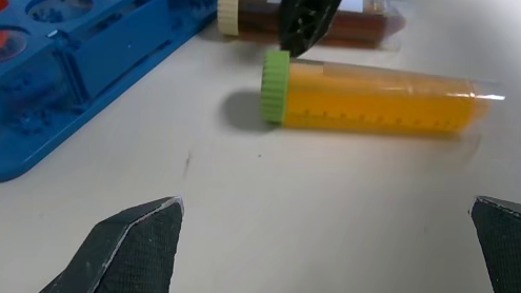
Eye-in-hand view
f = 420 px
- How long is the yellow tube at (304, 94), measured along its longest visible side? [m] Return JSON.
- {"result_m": 0.10}
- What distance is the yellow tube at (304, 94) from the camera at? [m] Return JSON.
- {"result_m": 0.19}
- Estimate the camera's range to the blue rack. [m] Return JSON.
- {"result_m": 0.19}
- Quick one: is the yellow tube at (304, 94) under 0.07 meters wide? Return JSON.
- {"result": true}
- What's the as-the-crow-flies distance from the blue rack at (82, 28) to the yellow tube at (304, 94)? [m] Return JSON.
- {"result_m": 0.10}
